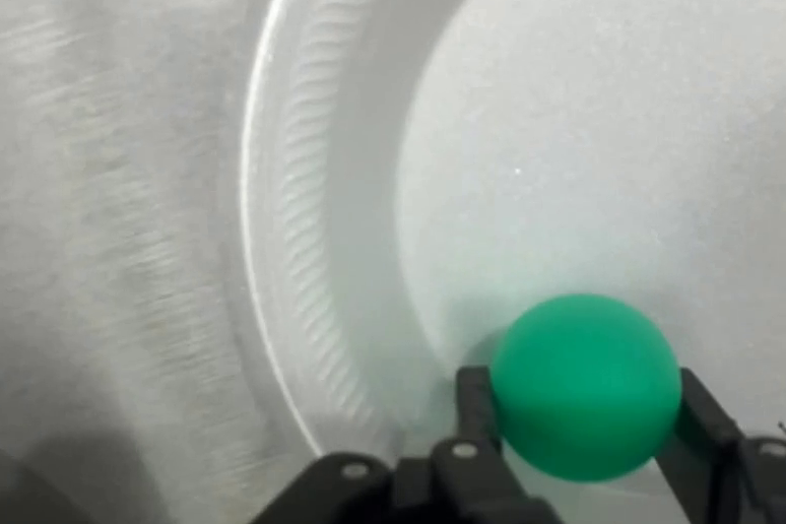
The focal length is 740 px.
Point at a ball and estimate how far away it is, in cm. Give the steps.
Position in the image: (585, 365)
Opposite edges: (573, 294), (600, 480)
Size in the image = √((600 − 573)² + (480 − 294)²) = 188 px
Real size ≈ 3.9 cm
Depth = focal length × real size / size in the image = 740 × 3.9 / 188 = 15.4 cm
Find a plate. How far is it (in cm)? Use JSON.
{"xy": [747, 141], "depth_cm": 17.9}
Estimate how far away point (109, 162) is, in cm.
17.9
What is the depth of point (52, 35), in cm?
17.2
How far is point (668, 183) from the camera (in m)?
0.181
